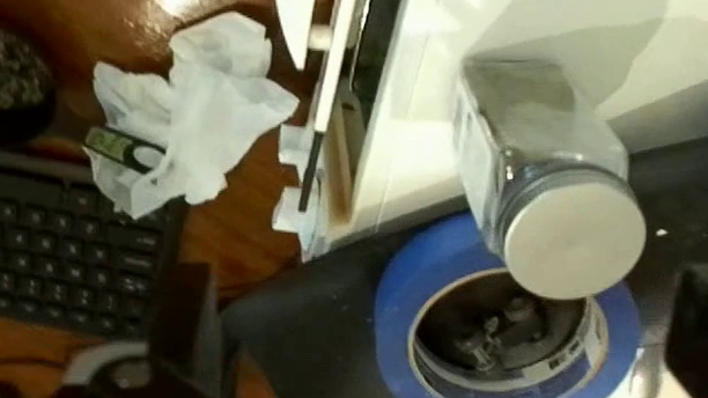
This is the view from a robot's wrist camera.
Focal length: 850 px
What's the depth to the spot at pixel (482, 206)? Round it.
Around 11 in.

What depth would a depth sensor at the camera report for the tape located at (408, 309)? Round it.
Around 14 in.

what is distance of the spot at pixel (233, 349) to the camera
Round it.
Around 25 in.

